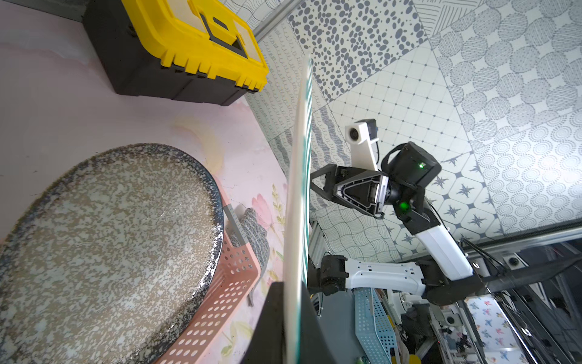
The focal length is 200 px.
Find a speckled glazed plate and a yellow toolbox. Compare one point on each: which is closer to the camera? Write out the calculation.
Speckled glazed plate: pixel (112, 252), depth: about 23.4 cm
Yellow toolbox: pixel (176, 49), depth: about 32.8 cm
Compare the depths: 23.4 < 32.8
Closer to the camera: speckled glazed plate
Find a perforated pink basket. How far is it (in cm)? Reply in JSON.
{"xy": [237, 273], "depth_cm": 40.7}
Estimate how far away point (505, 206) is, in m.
0.658
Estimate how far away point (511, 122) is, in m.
0.592
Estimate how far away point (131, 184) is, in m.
0.249
